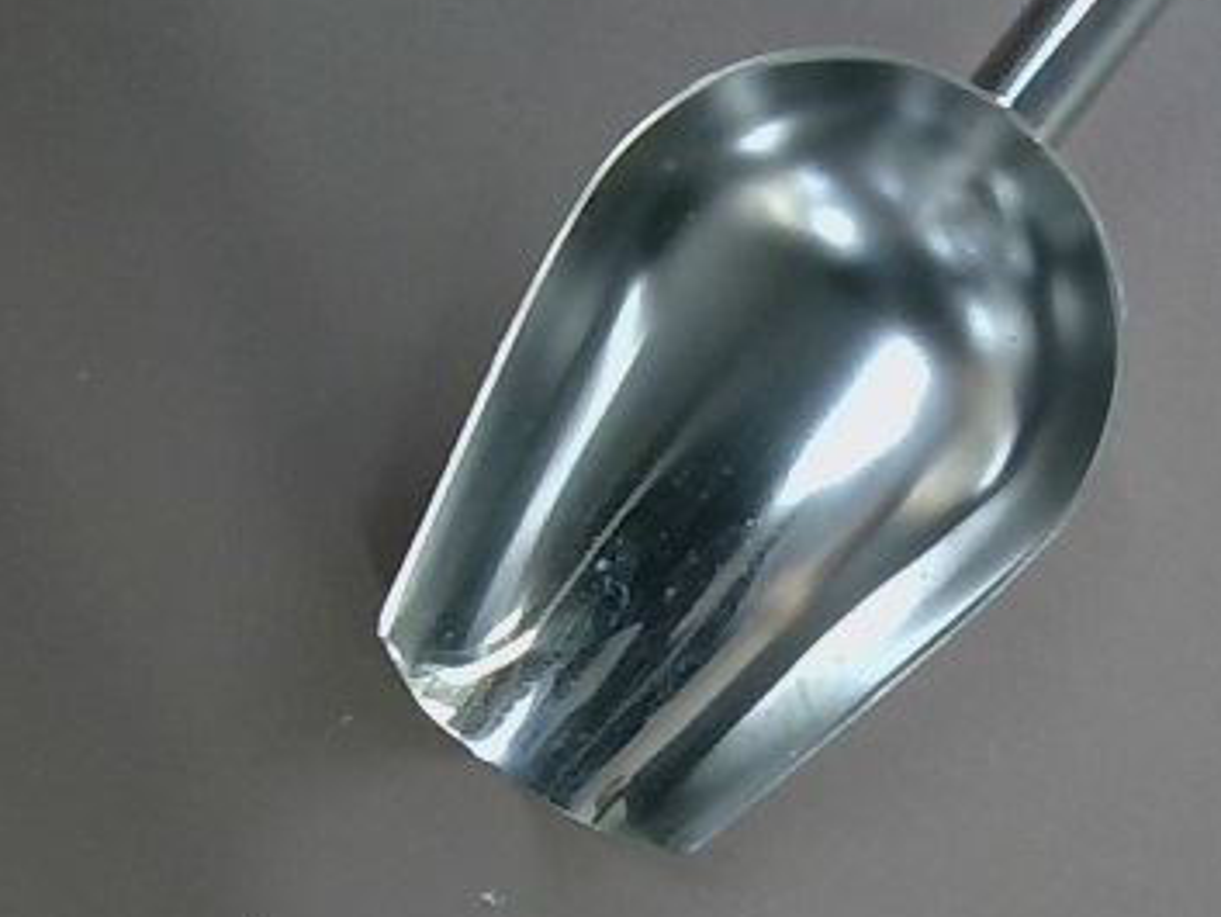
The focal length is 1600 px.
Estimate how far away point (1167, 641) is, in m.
0.318
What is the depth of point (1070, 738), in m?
0.317
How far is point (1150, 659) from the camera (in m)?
0.318
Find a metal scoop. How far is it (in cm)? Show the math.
Position in the image: (790, 410)
Endpoints: (630, 136), (1113, 377)
Size in pixels = √((1113 - 630)² + (377 - 136)²) = 540 px
True size ≈ 8.9 cm
Distance from the camera = focal length × true size / size in pixels = 1600 × 8.9 / 540 = 26.4 cm
